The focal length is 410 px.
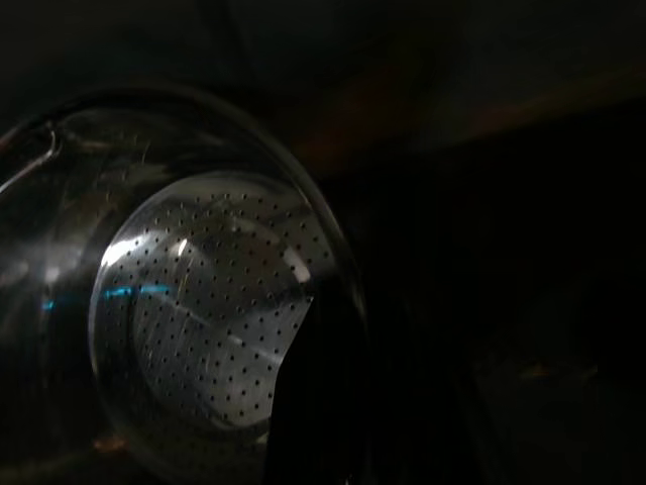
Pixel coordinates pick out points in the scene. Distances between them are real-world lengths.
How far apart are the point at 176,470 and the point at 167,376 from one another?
45 millimetres

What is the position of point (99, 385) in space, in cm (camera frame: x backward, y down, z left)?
(-21.6, 7.9, 12.0)

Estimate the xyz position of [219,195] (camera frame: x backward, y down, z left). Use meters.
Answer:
(-0.192, -0.019, 0.050)

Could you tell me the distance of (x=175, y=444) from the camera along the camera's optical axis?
0.657ft

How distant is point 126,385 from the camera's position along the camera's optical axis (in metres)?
0.213

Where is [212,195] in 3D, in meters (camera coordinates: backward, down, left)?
(-0.194, -0.020, 0.054)

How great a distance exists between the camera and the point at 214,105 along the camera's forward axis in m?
0.108

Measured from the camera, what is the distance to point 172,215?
20.2cm

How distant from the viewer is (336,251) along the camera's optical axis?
9.0 cm

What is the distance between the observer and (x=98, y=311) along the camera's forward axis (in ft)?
0.714

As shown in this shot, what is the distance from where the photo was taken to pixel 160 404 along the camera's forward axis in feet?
0.680

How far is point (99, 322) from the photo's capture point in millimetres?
218

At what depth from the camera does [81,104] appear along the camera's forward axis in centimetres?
14.6
